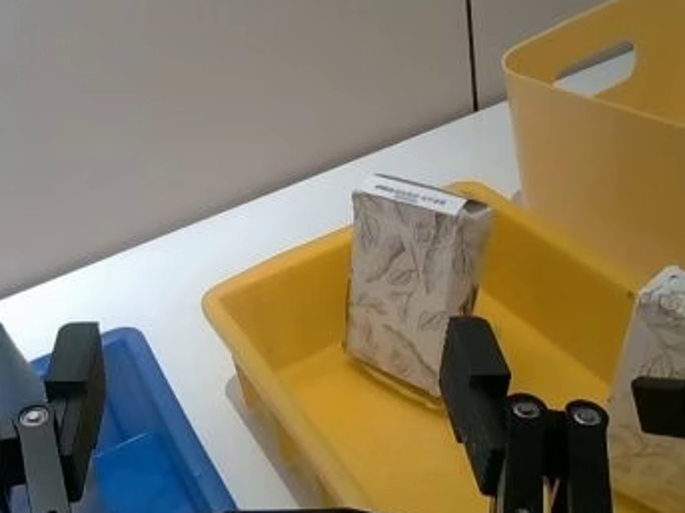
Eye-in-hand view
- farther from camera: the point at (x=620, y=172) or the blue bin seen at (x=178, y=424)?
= point at (x=620, y=172)
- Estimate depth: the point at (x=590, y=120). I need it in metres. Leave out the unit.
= 0.442
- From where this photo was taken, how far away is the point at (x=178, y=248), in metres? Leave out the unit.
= 0.598
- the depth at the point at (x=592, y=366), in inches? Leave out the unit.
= 17.0
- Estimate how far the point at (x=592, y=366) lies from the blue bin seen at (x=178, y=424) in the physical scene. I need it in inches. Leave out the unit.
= 8.7
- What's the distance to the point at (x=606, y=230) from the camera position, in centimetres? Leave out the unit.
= 48.0
